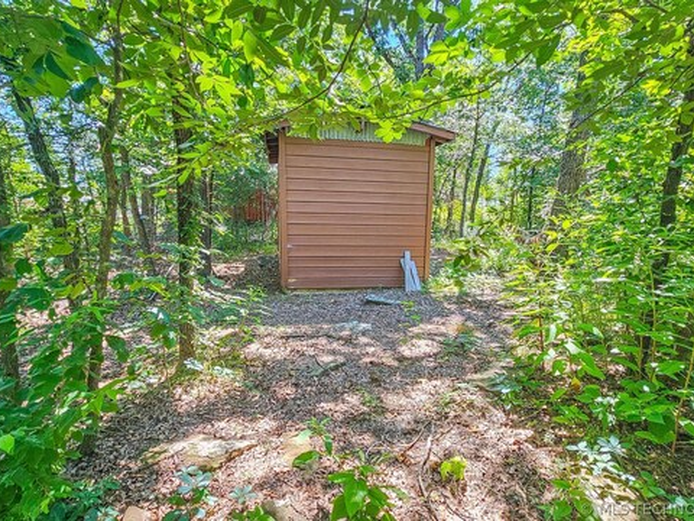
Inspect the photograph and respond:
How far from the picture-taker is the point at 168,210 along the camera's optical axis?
2447 mm

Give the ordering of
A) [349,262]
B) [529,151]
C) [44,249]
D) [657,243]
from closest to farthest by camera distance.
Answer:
[44,249], [657,243], [349,262], [529,151]

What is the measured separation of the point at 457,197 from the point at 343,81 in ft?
58.5

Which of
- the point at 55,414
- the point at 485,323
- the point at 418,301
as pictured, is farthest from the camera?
the point at 418,301

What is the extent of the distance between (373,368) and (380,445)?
3.24 feet

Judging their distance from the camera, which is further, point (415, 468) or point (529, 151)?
point (529, 151)

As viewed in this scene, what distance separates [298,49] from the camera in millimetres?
916

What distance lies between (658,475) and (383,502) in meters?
1.37

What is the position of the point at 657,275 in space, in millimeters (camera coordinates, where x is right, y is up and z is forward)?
(1596, -79, 1761)

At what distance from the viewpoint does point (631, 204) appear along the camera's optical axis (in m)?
2.33

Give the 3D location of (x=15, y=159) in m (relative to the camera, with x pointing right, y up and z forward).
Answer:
(-2.69, 0.81, 2.86)

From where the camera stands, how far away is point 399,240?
6386 mm

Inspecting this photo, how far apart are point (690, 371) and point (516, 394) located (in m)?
0.90

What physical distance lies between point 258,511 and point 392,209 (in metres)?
5.43

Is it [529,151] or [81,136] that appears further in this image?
[529,151]

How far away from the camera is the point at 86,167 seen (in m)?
3.18

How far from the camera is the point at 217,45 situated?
48.1 inches

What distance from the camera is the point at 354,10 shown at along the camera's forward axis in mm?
844

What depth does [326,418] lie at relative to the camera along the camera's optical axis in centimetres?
211

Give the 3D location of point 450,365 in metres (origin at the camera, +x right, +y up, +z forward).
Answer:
(0.85, -0.86, 2.83)

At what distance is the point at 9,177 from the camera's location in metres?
2.70

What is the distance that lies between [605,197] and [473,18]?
6.71 feet

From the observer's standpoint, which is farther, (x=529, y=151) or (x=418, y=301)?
(x=529, y=151)
